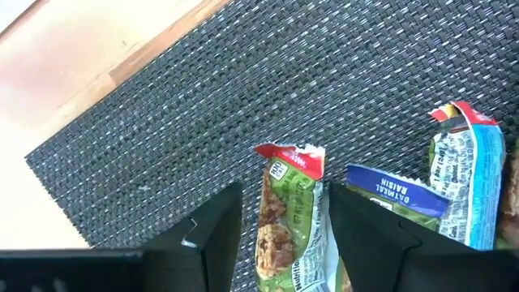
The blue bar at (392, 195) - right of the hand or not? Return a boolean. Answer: True
